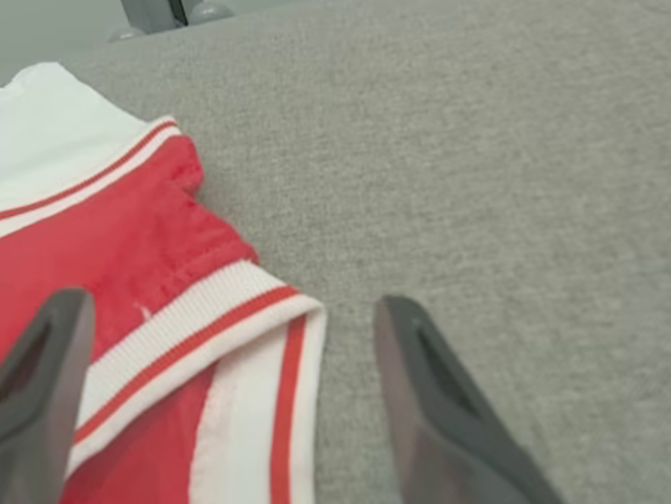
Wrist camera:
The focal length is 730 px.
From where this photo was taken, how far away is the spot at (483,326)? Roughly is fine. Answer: 145mm
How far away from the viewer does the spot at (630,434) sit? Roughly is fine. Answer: 125mm
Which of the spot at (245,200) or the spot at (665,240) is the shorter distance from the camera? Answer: the spot at (665,240)
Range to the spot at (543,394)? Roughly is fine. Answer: 132mm
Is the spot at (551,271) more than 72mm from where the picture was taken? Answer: yes
